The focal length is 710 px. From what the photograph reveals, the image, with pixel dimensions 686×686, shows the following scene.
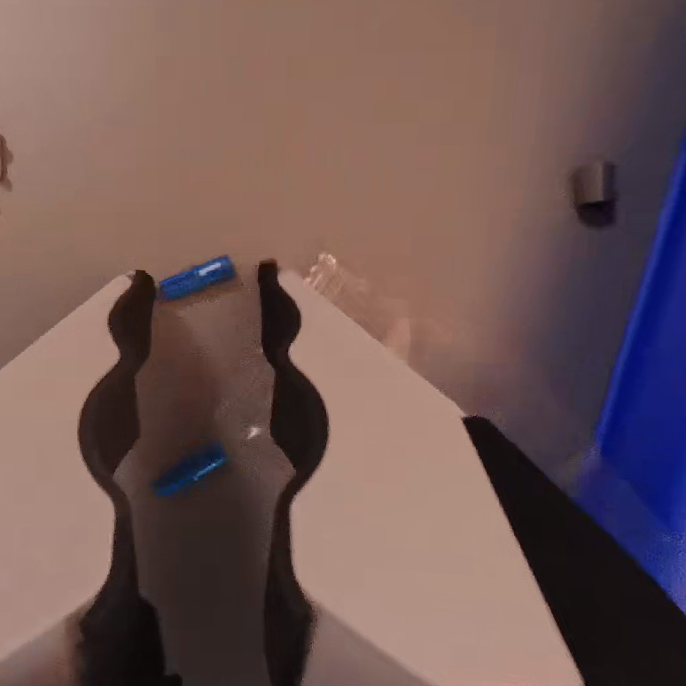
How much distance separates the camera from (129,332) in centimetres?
11.5

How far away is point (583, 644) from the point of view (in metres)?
0.073

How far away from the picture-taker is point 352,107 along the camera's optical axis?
0.159 meters

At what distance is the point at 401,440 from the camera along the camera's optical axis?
9.4 centimetres

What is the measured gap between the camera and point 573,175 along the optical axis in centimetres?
16.4

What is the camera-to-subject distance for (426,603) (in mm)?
73

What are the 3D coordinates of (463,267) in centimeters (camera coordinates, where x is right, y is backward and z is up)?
(2.4, -16.1, 1.6)

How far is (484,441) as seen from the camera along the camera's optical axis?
0.313 feet

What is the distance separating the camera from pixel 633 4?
6.65 inches

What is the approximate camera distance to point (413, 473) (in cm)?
8.9
